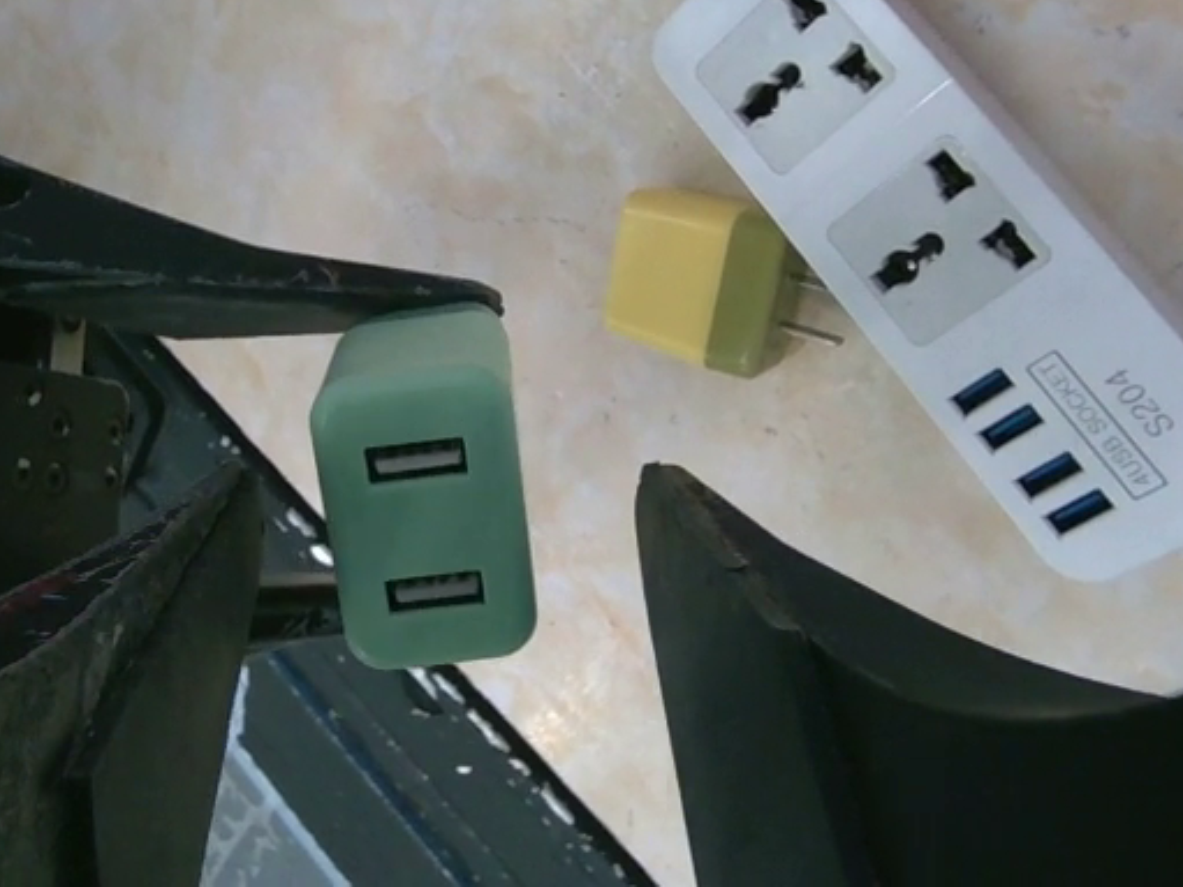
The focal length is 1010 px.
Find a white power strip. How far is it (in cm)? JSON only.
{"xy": [996, 295], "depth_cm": 21.0}
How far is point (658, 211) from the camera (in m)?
0.254
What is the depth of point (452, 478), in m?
0.124
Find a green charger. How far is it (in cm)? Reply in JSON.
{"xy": [417, 406], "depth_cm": 12.3}
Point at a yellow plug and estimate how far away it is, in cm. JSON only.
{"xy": [709, 272], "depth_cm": 25.0}
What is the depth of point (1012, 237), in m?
0.208
